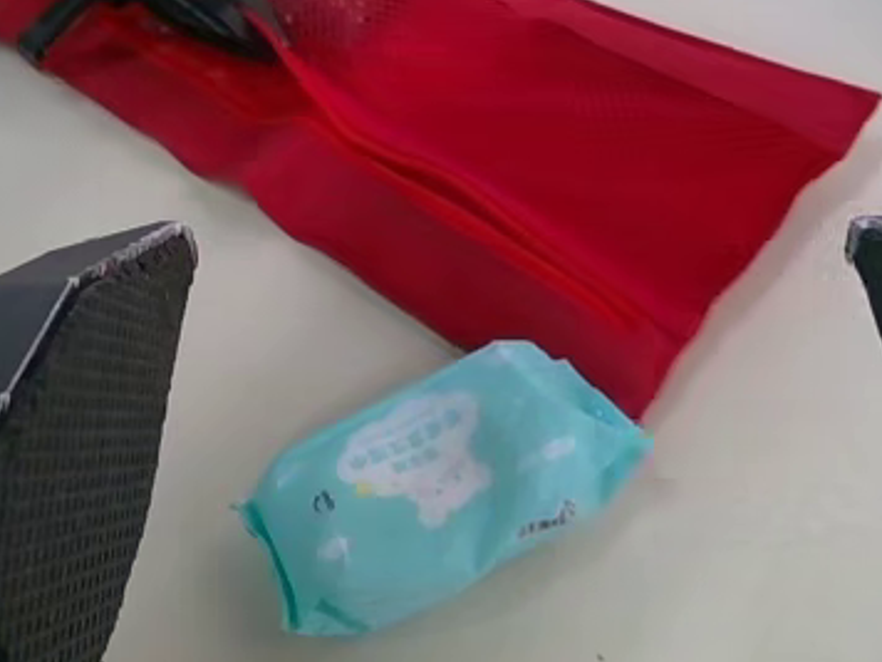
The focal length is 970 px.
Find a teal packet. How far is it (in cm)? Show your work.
Pixel: (496, 454)
Edges: (273, 572), (608, 399)
Apparent span = √((608 - 273)² + (572 - 399)²) = 377 px
Real span ≈ 9.5 cm
Distance = focal length · real span / apparent span = 970 · 9.5 / 377 = 24.4 cm
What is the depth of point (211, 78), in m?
0.383
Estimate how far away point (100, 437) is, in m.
0.076
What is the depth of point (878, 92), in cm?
37.3
